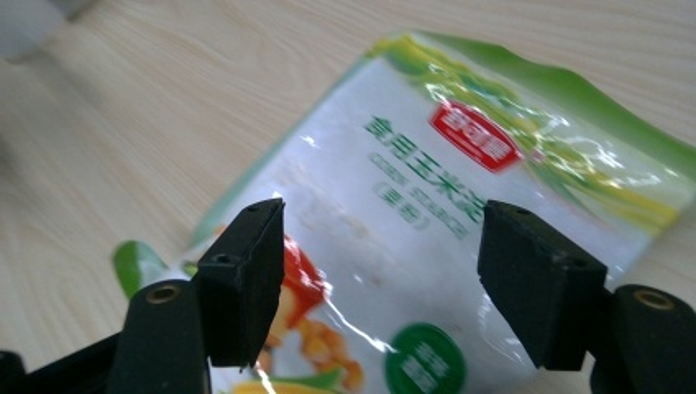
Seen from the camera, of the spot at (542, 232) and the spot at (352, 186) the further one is the spot at (352, 186).
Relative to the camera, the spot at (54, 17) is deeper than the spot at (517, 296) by 20.3cm.
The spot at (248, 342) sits 6.9cm from the camera.
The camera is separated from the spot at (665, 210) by 12.2cm.
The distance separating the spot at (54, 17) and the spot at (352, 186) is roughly 31.1cm.
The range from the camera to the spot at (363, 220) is 12.6cm.
